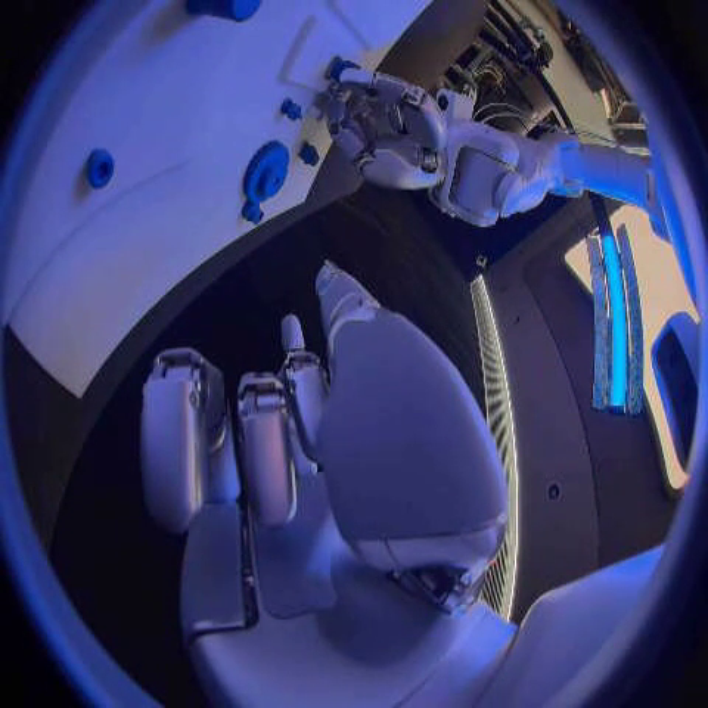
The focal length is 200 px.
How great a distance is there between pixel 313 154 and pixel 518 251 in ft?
9.439

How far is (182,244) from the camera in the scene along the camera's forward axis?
0.458ft

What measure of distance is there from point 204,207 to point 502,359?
228.5cm

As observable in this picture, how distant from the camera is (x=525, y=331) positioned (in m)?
1.503

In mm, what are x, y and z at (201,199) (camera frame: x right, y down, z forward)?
(-131, -110, 129)

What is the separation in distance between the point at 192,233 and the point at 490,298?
2837mm

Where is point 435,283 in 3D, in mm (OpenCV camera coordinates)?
(840, -539, 1761)

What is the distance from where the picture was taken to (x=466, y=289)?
241.6 centimetres

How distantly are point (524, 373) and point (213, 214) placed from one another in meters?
2.146

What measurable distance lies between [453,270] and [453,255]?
30.4cm

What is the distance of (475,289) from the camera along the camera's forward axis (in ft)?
7.967

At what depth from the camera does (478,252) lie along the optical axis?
2279 mm

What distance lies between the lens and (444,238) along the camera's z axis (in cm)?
233.4

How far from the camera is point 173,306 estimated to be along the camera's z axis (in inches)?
7.72

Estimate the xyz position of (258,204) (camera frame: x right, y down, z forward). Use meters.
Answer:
(-0.106, -0.142, 0.197)

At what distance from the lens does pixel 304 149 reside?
205 mm

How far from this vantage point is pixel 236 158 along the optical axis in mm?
132
